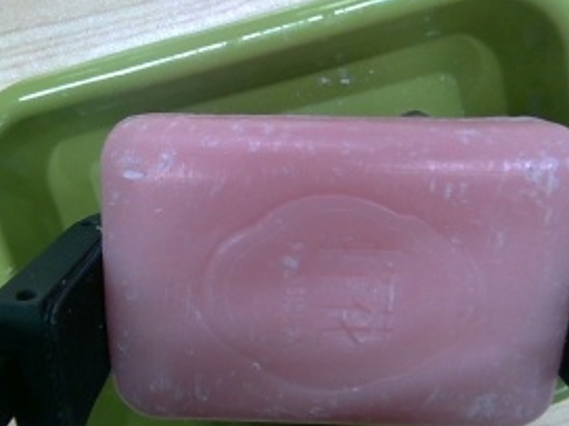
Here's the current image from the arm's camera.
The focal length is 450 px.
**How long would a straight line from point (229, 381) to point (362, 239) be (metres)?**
~0.03 m

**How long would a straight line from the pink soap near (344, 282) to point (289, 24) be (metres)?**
~0.05 m

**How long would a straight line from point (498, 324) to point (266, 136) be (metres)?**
~0.04 m

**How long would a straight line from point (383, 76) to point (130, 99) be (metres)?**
~0.06 m

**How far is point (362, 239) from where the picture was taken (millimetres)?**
~65 mm

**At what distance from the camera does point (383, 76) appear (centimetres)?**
~11 cm

